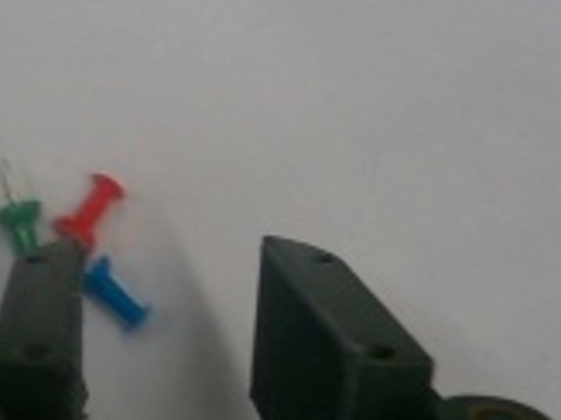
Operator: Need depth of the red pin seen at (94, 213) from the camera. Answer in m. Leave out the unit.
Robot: 0.133
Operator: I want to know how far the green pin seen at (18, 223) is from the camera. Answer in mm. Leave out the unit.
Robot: 130
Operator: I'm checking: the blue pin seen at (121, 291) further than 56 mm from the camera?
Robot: yes
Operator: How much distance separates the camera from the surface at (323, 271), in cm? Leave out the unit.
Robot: 9.4
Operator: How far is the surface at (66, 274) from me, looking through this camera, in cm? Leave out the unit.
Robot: 9.0
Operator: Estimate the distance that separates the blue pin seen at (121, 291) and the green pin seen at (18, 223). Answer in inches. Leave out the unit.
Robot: 0.9
